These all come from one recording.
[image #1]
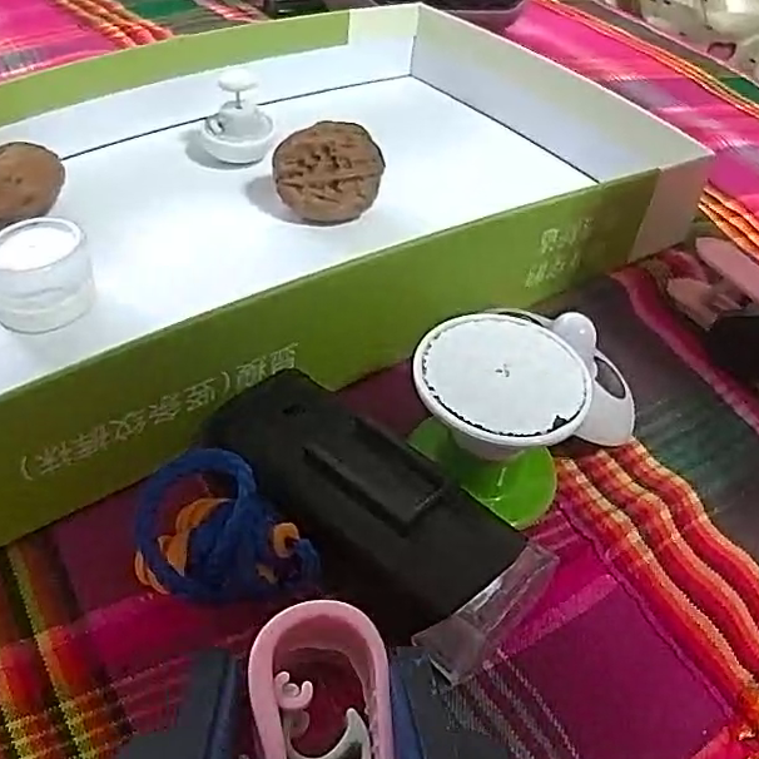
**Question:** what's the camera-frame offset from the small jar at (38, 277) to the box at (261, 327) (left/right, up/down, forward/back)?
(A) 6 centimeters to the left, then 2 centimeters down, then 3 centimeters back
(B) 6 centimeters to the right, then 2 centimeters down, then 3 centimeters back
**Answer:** (B)

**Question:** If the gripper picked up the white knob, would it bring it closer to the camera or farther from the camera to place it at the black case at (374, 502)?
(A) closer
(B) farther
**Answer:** (A)

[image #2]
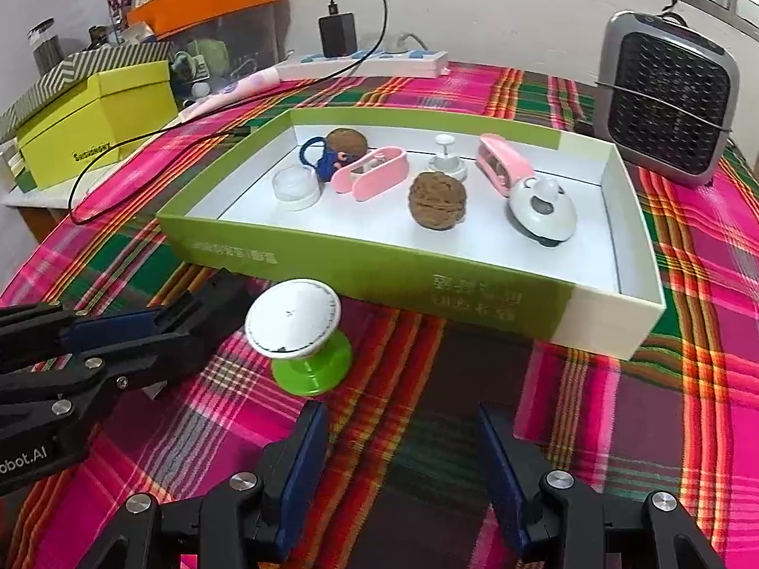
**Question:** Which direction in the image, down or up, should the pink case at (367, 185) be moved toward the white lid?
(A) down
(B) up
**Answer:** (A)

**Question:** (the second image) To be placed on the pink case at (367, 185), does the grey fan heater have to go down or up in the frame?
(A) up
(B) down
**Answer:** (B)

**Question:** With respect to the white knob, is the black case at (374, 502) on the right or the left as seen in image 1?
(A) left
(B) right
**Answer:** (B)

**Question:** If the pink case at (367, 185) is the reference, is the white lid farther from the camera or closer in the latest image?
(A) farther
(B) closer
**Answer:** (B)

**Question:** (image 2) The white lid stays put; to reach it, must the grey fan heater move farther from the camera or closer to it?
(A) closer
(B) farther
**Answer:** (A)

